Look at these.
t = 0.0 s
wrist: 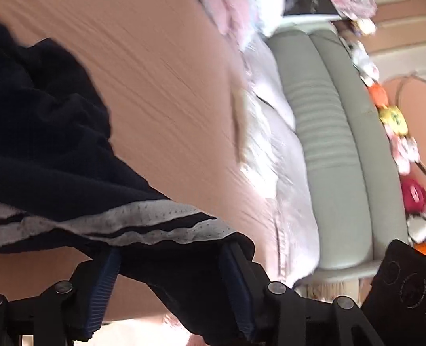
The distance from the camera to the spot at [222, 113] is 59.3 centimeters.
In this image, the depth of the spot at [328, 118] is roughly 122.6 centimeters.
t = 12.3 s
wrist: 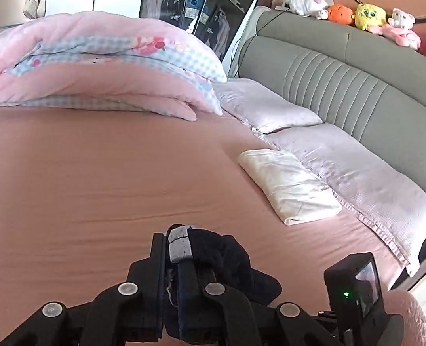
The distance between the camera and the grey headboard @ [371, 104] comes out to 90.0 centimeters.
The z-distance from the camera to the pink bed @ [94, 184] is 45.9 centimeters.
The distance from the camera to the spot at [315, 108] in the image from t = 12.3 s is 113.3 centimeters.
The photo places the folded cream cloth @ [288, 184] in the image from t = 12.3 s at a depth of 58.3 centimeters.
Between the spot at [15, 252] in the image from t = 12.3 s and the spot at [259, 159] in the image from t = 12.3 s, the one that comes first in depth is the spot at [15, 252] in the image from t = 12.3 s.
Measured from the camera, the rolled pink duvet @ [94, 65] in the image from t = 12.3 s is 65.6 centimeters away.
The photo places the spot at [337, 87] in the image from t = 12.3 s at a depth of 103.4 centimeters.
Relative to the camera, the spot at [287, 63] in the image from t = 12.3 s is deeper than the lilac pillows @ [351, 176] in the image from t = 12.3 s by 57.0 centimeters.
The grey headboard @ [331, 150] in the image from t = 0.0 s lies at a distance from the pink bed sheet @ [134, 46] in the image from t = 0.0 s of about 110.7 centimeters.
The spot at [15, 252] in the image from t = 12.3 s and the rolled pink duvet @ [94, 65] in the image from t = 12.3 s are 61.2 centimeters apart.
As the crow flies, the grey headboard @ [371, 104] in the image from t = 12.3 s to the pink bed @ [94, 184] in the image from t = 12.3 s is 110.2 centimeters.
